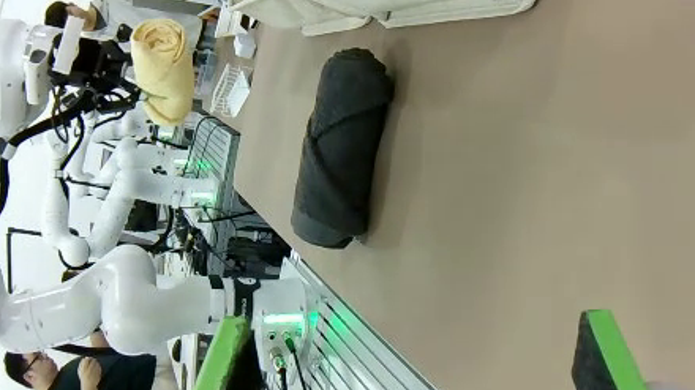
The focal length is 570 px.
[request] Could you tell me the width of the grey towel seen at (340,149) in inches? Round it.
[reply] roughly 3 inches
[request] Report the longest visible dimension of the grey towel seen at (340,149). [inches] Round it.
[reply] roughly 8 inches
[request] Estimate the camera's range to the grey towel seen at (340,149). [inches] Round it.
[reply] roughly 23 inches
